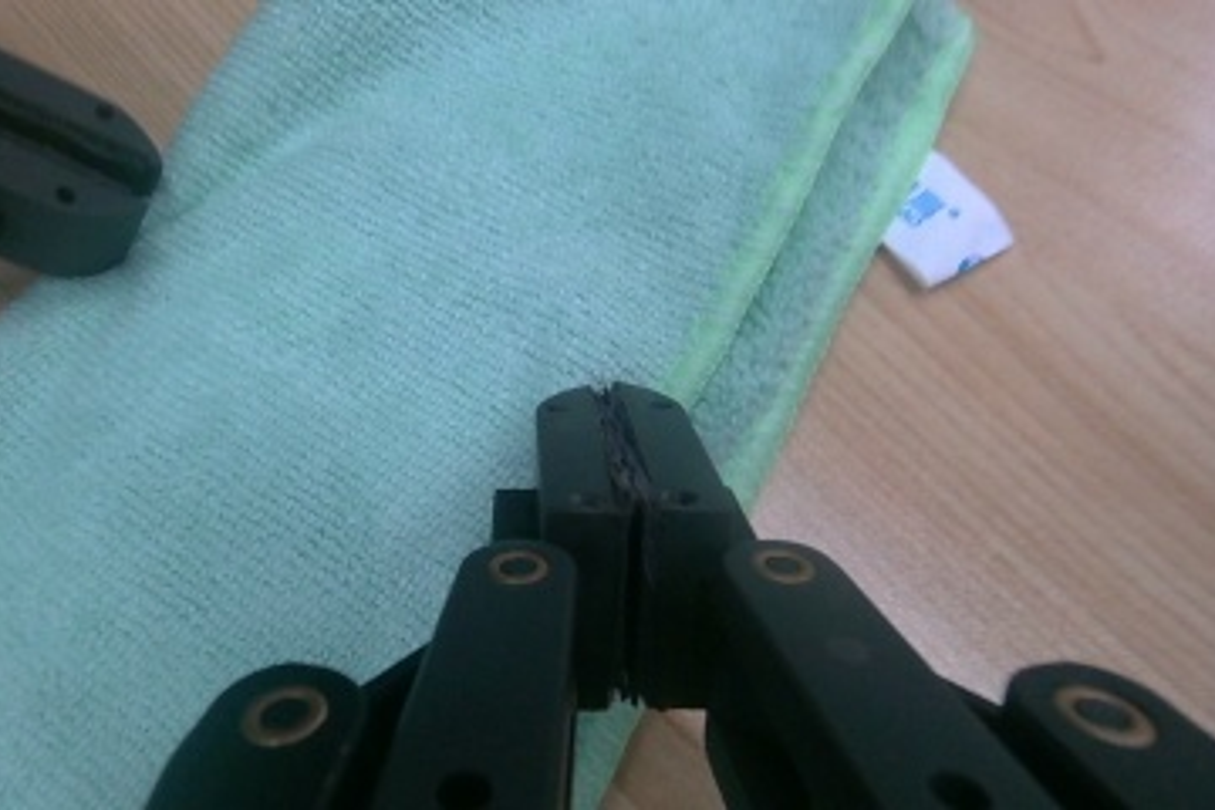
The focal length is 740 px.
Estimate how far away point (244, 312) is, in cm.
11.5
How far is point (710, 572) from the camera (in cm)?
7.3
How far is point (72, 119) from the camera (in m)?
0.127
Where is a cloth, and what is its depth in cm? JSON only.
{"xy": [332, 339], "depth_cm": 11.1}
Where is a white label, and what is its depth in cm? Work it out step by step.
Pixel: (946, 217)
Opposite edges: (909, 197), (976, 264)
Size in the image = √((976 - 909)² + (264 - 197)²) = 95 px
Actual size ≈ 1.7 cm
Distance from the camera = focal length · actual size / size in the image = 740 · 1.7 / 95 = 13.2 cm
